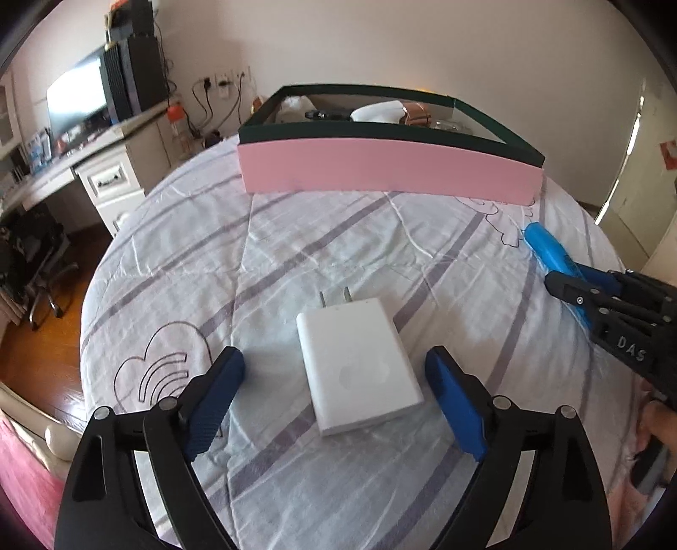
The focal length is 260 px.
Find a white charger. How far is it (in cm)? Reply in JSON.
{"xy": [363, 383], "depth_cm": 9.2}
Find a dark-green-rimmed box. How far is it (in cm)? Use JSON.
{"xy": [466, 153], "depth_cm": 17.6}
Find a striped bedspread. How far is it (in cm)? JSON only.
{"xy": [212, 266], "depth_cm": 14.8}
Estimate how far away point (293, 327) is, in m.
0.123
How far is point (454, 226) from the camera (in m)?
0.178
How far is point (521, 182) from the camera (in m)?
0.190
